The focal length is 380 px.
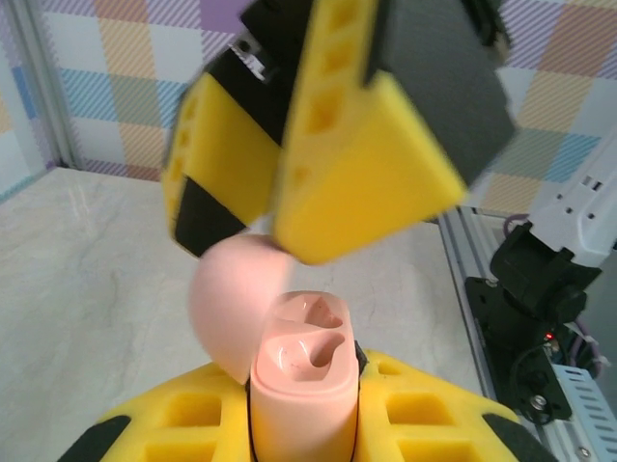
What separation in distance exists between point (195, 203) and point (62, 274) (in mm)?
460

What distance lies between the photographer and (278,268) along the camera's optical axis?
0.073 metres

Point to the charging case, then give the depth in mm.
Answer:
(300, 386), 62 mm

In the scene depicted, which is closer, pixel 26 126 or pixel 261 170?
pixel 261 170

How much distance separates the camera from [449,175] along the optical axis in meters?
0.078

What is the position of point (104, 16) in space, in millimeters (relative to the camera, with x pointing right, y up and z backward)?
(-335, 352, -612)

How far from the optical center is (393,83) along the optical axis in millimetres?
67

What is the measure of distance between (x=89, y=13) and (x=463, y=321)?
0.743 metres

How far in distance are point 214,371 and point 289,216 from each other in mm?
36

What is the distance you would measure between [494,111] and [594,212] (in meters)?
0.320

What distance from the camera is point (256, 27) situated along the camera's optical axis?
5.26 inches

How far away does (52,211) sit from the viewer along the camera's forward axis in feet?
1.918

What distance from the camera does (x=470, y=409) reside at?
0.208ft

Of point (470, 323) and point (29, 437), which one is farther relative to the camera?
point (470, 323)

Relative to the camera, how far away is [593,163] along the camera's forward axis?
33.9cm

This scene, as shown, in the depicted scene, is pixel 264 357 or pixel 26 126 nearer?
pixel 264 357

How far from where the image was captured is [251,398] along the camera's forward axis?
0.067 metres

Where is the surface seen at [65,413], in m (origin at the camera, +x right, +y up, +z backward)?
(-0.223, -0.168, -0.340)
